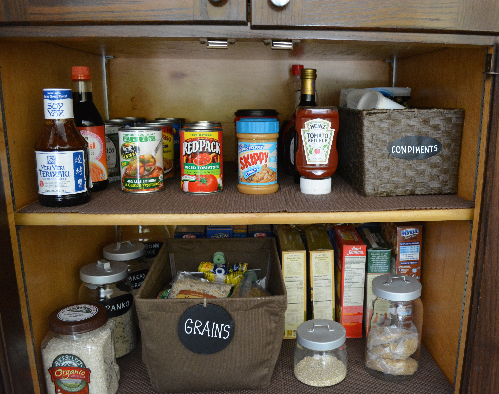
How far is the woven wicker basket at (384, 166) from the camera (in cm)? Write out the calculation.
Endpoints: (337, 151), (460, 151)
Actual size ≈ 27.4 cm
Size in pixels = 460 - 337 = 123 px
Focal length ≈ 380 px
Depth = focal length · actual size / size in pixels = 380 · 27.4 / 123 = 84.7 cm
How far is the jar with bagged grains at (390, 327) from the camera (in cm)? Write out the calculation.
Endpoints: (397, 274), (393, 380)
Actual size ≈ 26.6 cm
Size in pixels = √((397 - 393)² + (380 - 274)²) = 106 px
Depth = focal length · actual size / size in pixels = 380 · 26.6 / 106 = 95.4 cm
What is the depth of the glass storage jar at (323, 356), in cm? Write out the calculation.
Endpoints: (320, 318), (320, 386)
Actual size ≈ 16.1 cm
Size in pixels = 386 - 318 = 68 px
Depth = focal length · actual size / size in pixels = 380 · 16.1 / 68 = 90.0 cm
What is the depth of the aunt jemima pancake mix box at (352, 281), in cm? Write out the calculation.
Endpoints: (350, 225), (350, 338)
Actual size ≈ 30.9 cm
Size in pixels = 338 - 225 = 113 px
Depth = focal length · actual size / size in pixels = 380 · 30.9 / 113 = 103.9 cm
